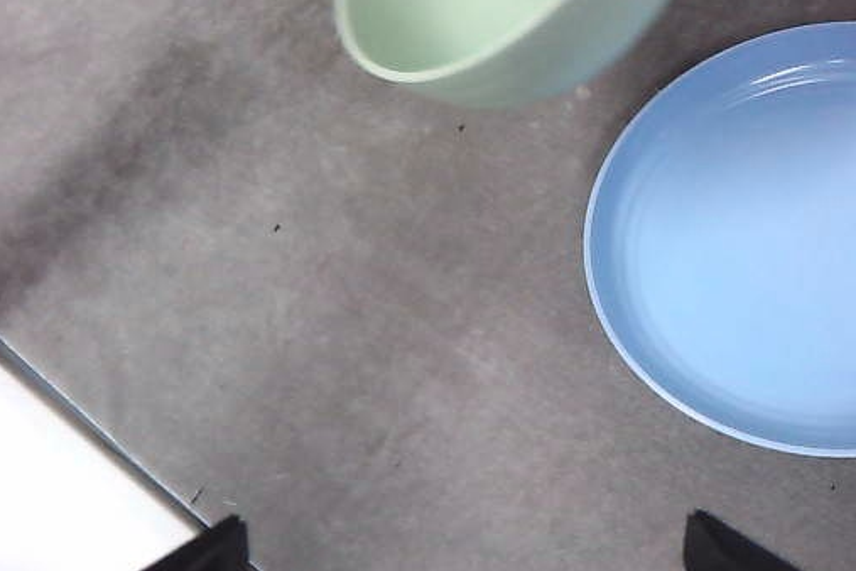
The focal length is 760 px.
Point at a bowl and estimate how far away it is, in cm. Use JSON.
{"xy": [493, 19], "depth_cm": 35.2}
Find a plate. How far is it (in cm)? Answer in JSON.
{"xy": [807, 239], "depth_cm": 34.3}
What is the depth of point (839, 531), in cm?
30.4
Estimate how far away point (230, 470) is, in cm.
40.6
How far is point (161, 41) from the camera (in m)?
0.54
